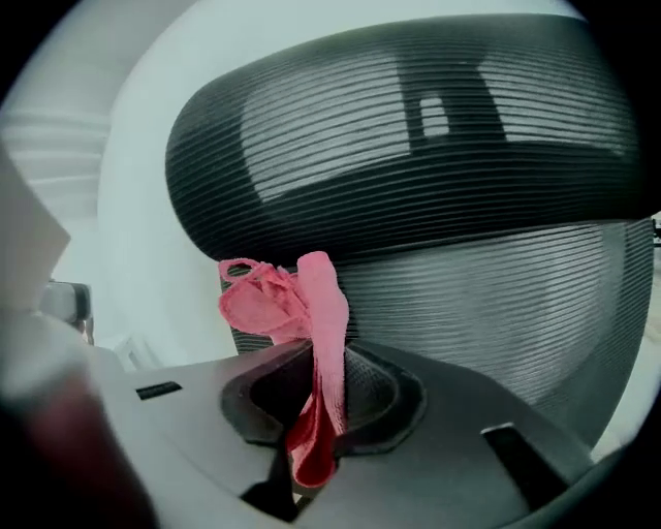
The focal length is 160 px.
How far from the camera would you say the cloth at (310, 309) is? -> About 9.5 centimetres from the camera.
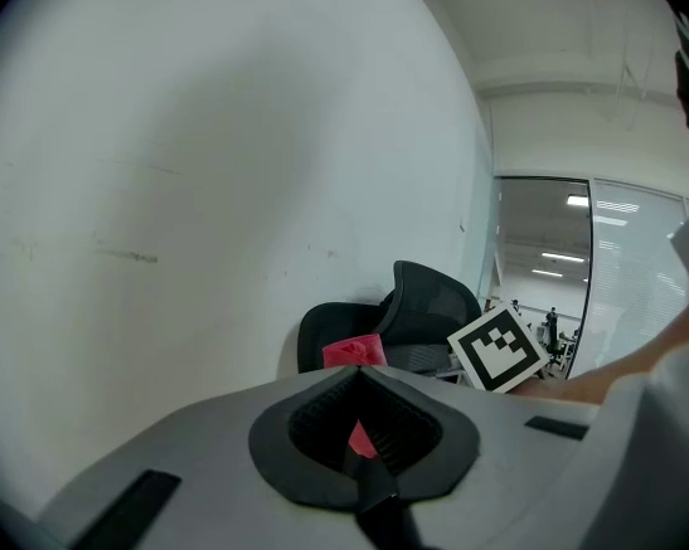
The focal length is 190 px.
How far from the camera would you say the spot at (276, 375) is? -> About 29.2 centimetres from the camera.
